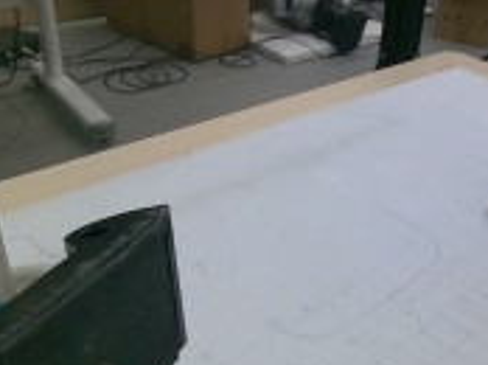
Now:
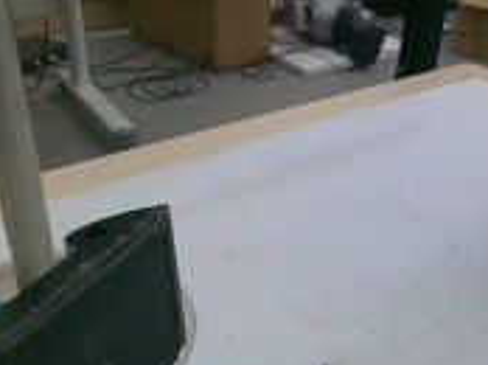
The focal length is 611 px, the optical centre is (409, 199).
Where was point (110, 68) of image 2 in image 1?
[85, 59]
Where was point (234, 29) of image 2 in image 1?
[212, 17]
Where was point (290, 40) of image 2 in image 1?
[270, 27]
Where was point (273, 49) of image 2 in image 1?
[253, 36]
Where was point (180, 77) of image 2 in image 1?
[158, 66]
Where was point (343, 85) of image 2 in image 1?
[324, 75]
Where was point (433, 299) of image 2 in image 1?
[416, 305]
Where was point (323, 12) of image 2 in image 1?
out of view
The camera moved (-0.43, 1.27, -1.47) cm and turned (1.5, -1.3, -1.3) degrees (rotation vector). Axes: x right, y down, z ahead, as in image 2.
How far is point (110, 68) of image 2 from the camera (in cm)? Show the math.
Match in image 1: (85, 59)
Lens distortion: small
With the camera's turn undone = (85, 59) rotated by (-1.5, 1.3, 1.3) degrees = (107, 70)
Disparity in x = 107 − 110 = -3 px, too small to triangulate
Depth by eye ≈ 221.8 cm
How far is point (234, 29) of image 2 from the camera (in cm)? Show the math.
Match in image 1: (212, 17)
Lens distortion: small
With the camera's turn undone = (212, 17) rotated by (-1.5, 1.3, 1.3) degrees = (233, 31)
Disparity in y = 31 − 29 = 2 px, too small to triangulate
Depth by eye ≈ 231.7 cm
